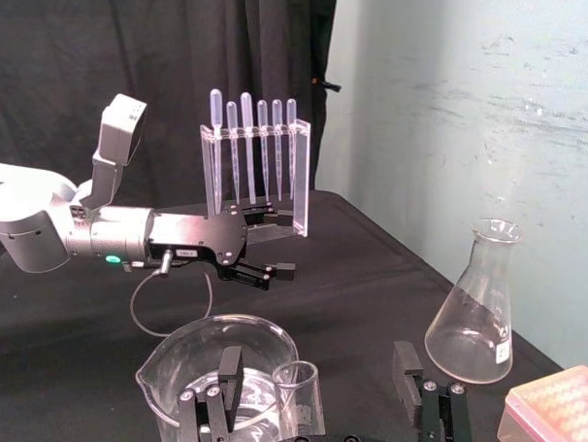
Between the surface at (397, 212) and the surface at (502, 81), which is nearer the lens?
=> surface at (502, 81)
Pick the nearer of the surface at (585, 307) and the surface at (441, 324).
=> surface at (441, 324)
How far back from the lens is the surface at (565, 39), in inches?
=> 23.2
